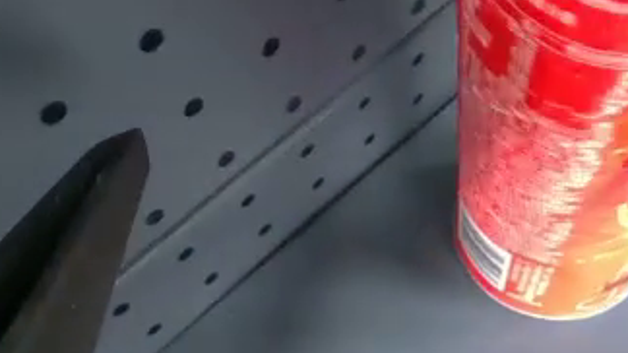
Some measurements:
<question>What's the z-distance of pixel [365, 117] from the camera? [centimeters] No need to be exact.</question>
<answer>22 centimeters from the camera.</answer>
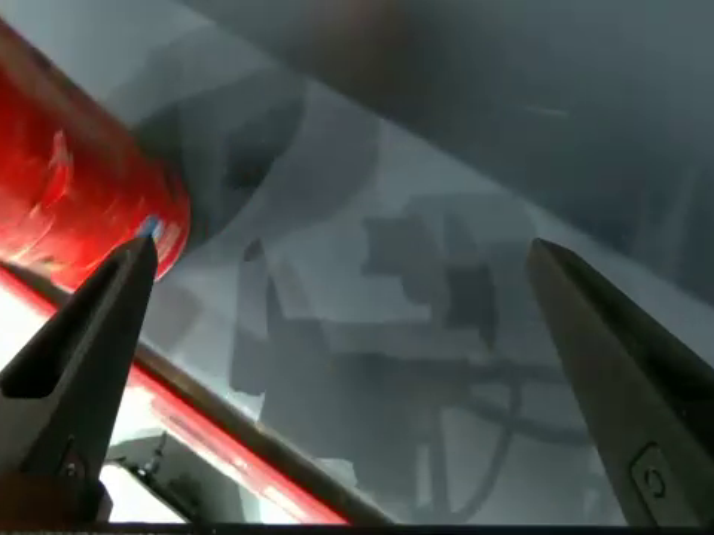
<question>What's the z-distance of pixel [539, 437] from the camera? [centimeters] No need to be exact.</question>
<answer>19 centimeters from the camera.</answer>
